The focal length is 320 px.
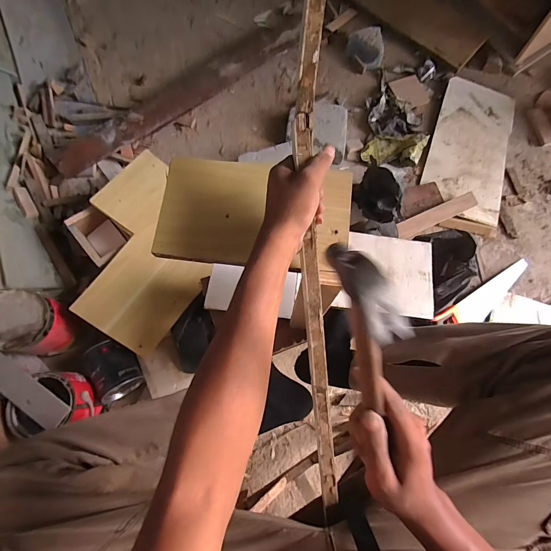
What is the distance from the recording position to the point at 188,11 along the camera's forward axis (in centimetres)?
138.3

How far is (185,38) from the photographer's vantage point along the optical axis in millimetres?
1320

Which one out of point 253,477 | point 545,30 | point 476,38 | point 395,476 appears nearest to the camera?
point 395,476

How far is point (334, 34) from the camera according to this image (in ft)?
4.20

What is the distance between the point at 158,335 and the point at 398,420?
2.459 feet

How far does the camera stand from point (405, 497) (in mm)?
280

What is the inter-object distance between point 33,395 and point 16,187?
0.64 metres

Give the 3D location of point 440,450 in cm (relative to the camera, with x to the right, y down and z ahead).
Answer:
(21.7, 23.0, 40.7)

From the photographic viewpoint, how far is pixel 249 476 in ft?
2.80

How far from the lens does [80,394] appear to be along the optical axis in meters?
0.77

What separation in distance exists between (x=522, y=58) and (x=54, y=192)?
1745 millimetres

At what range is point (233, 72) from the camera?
4.038ft

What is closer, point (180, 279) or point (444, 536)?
point (444, 536)

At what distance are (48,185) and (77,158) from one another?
133mm

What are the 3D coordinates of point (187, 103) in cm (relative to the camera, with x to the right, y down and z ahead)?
(-30.6, -60.1, 116.7)

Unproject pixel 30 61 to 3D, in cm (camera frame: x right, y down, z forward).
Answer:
(-91.9, -80.2, 127.3)

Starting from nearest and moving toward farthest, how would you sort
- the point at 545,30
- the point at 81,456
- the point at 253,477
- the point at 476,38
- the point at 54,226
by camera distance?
the point at 81,456 < the point at 253,477 < the point at 54,226 < the point at 545,30 < the point at 476,38

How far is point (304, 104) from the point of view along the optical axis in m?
0.35

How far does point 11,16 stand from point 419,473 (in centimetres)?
197.2

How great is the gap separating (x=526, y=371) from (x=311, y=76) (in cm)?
46.4

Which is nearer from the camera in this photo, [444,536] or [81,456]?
[444,536]

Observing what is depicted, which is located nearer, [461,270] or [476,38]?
[461,270]

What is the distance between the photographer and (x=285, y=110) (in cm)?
119.1
